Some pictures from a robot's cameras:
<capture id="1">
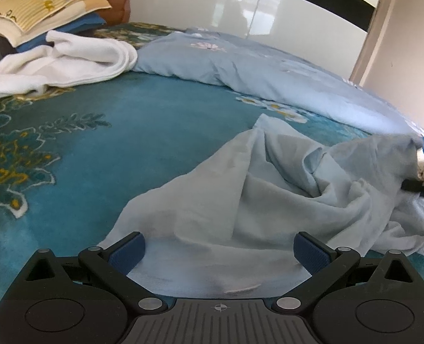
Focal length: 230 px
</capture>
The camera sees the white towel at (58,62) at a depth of 15in.
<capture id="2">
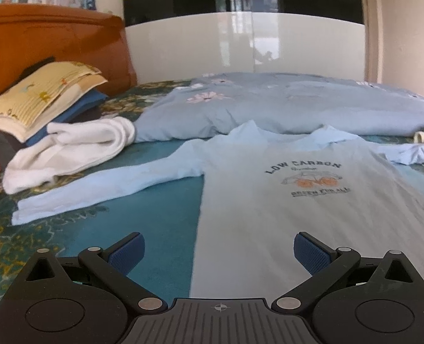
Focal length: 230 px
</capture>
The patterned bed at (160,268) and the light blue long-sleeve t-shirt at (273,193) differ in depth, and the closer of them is the patterned bed.
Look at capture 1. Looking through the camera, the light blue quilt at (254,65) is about 20in away.
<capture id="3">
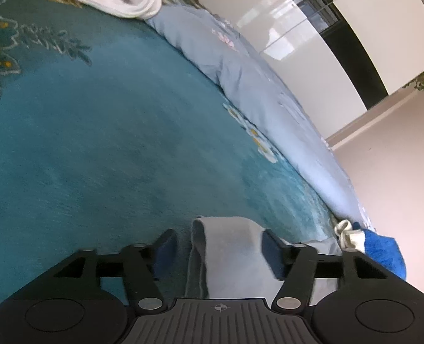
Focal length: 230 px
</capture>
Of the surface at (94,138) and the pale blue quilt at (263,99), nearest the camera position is the surface at (94,138).
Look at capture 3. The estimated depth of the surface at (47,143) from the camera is 5in.
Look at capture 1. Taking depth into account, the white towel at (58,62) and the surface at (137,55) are 7in apart.
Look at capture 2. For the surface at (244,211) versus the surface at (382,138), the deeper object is the surface at (382,138).
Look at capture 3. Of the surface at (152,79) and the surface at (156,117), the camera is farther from the surface at (152,79).
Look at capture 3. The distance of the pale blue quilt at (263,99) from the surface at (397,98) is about 153in.
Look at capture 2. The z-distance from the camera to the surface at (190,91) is 30in.
